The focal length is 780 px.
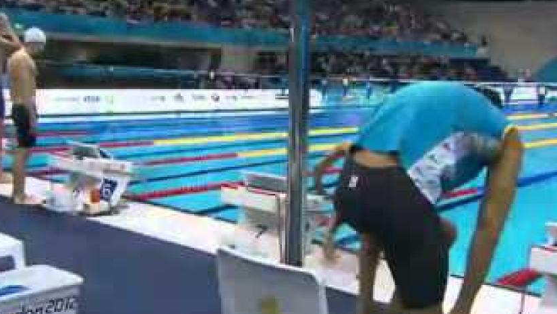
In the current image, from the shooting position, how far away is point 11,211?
4650 millimetres

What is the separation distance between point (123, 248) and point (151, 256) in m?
0.21

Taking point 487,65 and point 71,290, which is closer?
point 71,290

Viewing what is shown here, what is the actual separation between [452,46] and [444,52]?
1.89 metres

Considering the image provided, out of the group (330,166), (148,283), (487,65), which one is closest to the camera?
(330,166)

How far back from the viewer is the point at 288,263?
131 inches

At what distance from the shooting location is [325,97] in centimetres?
671

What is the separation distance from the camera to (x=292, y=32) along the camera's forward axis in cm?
313

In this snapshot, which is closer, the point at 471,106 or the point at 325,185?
the point at 471,106

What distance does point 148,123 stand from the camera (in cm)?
1049

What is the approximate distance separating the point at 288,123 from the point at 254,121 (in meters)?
7.54

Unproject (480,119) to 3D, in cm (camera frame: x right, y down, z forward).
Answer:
(48, -9, 185)

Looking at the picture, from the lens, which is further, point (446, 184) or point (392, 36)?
point (392, 36)

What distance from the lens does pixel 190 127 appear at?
1033cm

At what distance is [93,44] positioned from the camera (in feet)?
50.4

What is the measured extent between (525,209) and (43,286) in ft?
12.8

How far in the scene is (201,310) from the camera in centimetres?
301

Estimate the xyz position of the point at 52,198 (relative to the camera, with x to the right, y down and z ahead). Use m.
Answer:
(-1.38, 0.26, 4.78)

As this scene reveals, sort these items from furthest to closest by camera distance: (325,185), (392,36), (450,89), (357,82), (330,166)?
1. (392,36)
2. (357,82)
3. (325,185)
4. (330,166)
5. (450,89)

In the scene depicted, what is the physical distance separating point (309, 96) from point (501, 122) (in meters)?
1.40

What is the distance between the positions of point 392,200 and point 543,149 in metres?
7.78

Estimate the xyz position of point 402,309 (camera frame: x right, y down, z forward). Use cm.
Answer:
(31, 38, 192)

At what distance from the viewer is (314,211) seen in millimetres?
3627
